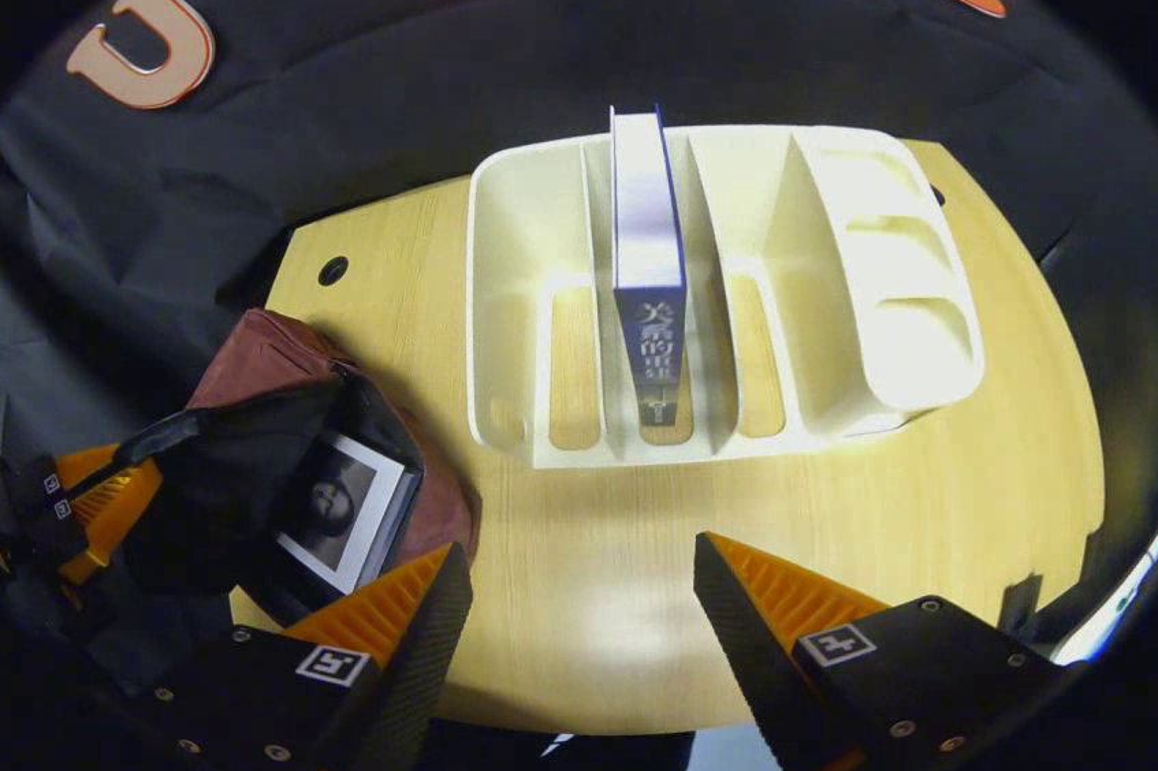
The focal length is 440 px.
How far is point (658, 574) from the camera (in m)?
0.316
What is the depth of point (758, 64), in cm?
33.4
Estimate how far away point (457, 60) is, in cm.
33.2
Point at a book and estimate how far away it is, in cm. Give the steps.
Location: (645, 208)
Edges: (614, 267), (683, 266)
Apparent size = sqrt((683 - 614)^2 + (267 - 266)^2) = 69 px
True size: about 2.7 cm
Distance = focal length * true size / apparent size = 440 * 2.7 / 69 = 17.2 cm
